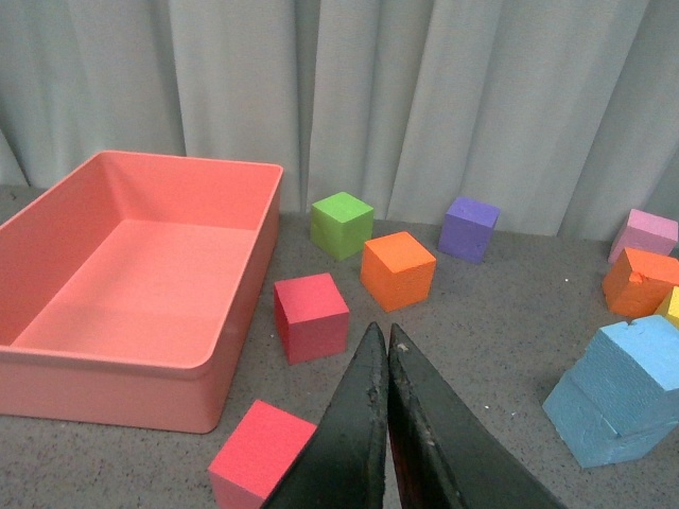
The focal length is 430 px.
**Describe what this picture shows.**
A dark two-fingered gripper points at a grey speckled surface scattered with colourful blocks, with an empty pink bin on the left and a pale curtain behind.

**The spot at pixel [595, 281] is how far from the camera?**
approx. 56.7 cm

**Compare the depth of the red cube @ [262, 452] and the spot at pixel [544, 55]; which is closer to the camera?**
the red cube @ [262, 452]

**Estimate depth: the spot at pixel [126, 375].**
approx. 29.4 cm

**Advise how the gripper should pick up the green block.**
Line the jaws up with two opposite sides of the block and close them gently before lifting straight up.

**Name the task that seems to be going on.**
Probably picking up blocks, perhaps to put in the bin

